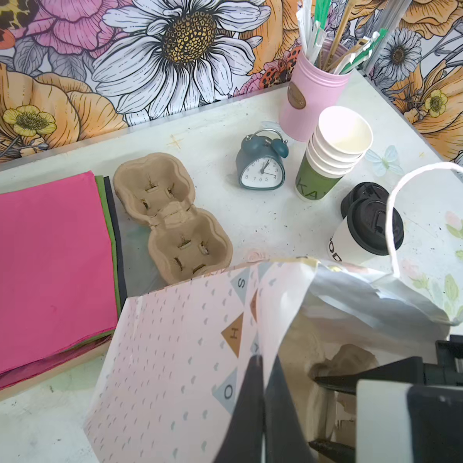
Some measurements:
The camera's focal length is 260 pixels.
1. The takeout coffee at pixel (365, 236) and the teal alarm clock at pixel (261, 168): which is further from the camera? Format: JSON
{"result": "teal alarm clock"}
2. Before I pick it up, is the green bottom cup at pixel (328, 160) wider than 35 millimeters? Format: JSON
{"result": true}
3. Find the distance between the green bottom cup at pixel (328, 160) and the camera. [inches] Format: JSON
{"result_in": 15.7}
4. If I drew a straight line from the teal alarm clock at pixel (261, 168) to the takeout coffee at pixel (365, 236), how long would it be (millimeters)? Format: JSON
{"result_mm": 206}
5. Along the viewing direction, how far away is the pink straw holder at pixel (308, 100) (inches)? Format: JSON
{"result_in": 19.7}
